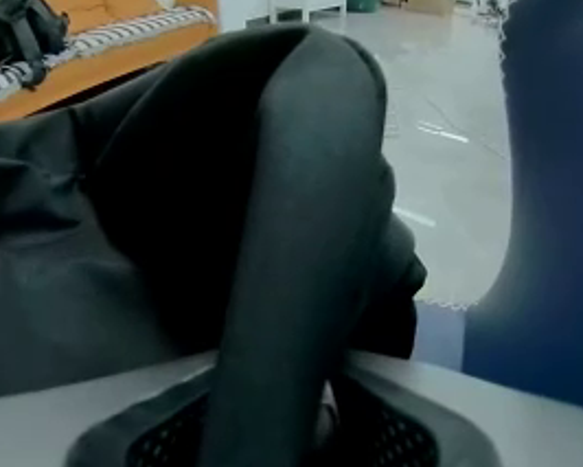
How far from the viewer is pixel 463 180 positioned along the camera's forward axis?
1.07 meters

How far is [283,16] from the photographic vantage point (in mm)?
3145

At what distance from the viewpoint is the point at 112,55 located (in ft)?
4.59

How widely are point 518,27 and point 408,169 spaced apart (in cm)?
104.0

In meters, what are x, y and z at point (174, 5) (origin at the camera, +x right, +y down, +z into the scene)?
(-0.804, -1.506, 1.824)

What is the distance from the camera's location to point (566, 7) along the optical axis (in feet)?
0.33

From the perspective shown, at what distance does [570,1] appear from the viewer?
97 millimetres

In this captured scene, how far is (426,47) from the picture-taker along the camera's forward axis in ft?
7.76

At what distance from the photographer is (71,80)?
4.244 feet

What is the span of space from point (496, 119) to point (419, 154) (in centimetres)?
63.3

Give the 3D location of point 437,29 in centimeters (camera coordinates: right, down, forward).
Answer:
(159.6, -216.0, 296.7)

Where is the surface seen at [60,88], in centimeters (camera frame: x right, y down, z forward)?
(-109.7, -64.5, 127.1)

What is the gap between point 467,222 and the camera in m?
0.93

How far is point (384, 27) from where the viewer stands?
2.88 metres

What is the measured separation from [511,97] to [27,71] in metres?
1.70
